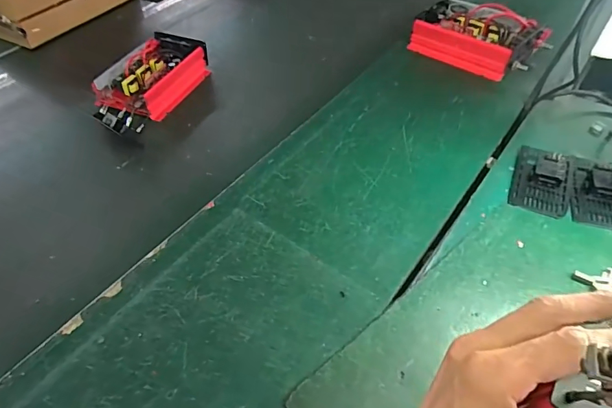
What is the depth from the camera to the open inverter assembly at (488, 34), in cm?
87.1
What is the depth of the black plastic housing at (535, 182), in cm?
61.8
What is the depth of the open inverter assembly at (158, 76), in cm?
85.6
